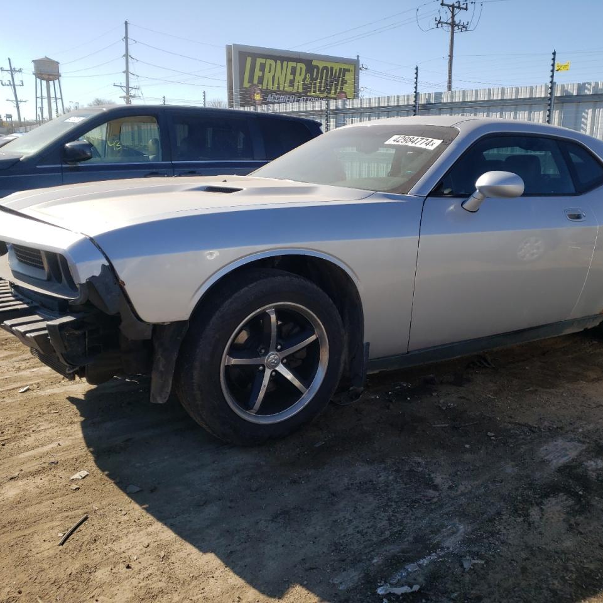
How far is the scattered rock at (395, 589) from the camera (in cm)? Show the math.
Endpoints: (376, 591), (419, 589)
Real size ~ 14.6 cm
Size in the image = sqrt((419 - 376)**2 + (591 - 589)**2) = 43 px
Focal length ~ 630 px
Depth = focal length * real size / size in the image = 630 * 14.6 / 43 = 213.9 cm
